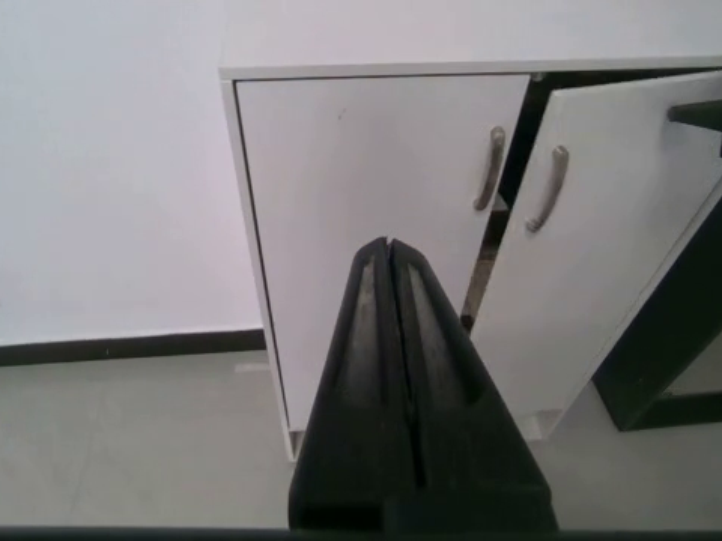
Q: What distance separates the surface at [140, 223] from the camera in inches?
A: 31.5 inches.
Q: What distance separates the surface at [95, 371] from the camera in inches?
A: 40.0 inches.
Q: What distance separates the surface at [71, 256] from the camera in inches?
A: 32.9 inches.
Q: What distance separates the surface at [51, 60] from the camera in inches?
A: 24.2 inches.
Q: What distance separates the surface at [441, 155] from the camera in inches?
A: 17.3 inches.
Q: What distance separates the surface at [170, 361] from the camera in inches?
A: 40.9 inches.
